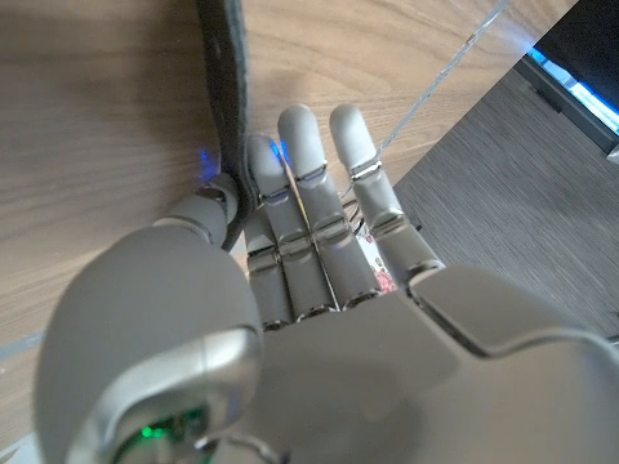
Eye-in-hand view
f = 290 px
Please tell me the depth of the point at 355,61 as seen from the camera. Reply in plain English.
Answer:
From where the picture was taken, the point at 355,61 is about 13.1cm away.
Give me the range from the camera to the point at 49,114. Reply in plain English.
Answer:
The picture puts the point at 49,114 at a depth of 6.2cm.
Tell me which of the point at 26,130 and the point at 23,436 sits nearer to the lens. Reply in plain English.
Answer:
Between the point at 23,436 and the point at 26,130, the nearer to the camera turns out to be the point at 26,130.
How far does the point at 355,61 sit from the point at 87,62? Reply in plain English.
Answer:
In the real scene, the point at 87,62 and the point at 355,61 are separated by 10.5cm, point to point.
